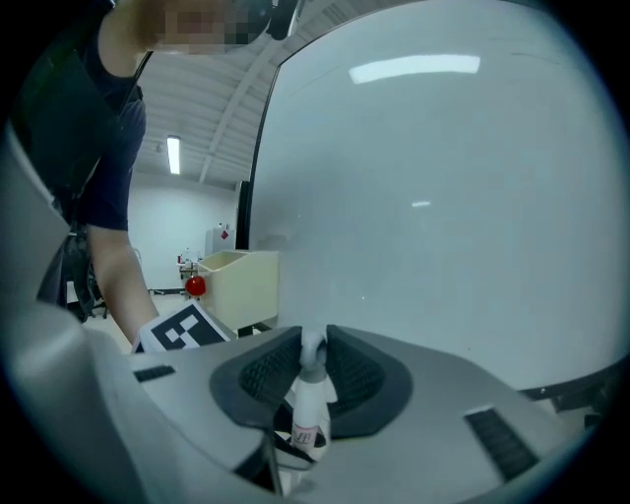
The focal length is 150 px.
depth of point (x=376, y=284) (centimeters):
13.8
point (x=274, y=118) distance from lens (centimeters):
28.2
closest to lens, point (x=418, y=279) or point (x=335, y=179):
point (x=418, y=279)
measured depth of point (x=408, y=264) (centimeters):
12.1
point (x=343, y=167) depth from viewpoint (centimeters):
16.7
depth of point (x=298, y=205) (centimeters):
21.2
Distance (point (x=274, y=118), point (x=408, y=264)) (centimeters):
40.6
